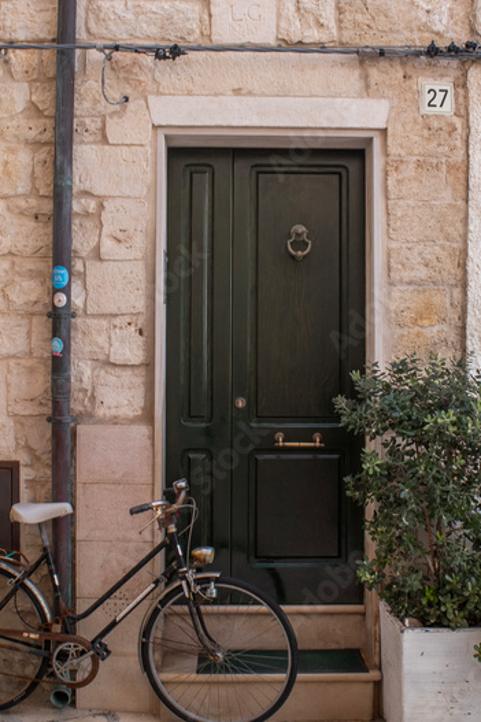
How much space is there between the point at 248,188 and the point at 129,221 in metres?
0.62

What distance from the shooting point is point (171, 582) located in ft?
12.0

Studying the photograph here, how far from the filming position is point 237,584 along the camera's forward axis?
3.50m

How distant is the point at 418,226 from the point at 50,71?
1880mm

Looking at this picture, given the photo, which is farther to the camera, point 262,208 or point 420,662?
point 262,208

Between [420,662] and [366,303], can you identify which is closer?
[420,662]

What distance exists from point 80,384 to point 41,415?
238 millimetres

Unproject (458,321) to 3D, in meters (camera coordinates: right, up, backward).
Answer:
(1.03, 0.19, -3.91)

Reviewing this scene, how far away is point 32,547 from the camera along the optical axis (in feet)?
13.0

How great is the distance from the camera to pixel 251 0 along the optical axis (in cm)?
383

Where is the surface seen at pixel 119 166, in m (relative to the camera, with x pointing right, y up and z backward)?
(-0.56, 0.91, -3.84)

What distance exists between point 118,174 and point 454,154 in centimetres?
159

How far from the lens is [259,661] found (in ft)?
12.3

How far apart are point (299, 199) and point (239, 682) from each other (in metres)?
2.25

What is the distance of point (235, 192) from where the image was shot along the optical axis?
403 cm

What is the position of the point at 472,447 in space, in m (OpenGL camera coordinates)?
(0.94, -0.35, -3.39)

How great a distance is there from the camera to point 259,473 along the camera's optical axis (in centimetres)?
405

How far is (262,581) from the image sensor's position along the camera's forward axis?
408cm

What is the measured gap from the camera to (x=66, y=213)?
376 centimetres

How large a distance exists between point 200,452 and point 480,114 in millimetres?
2092
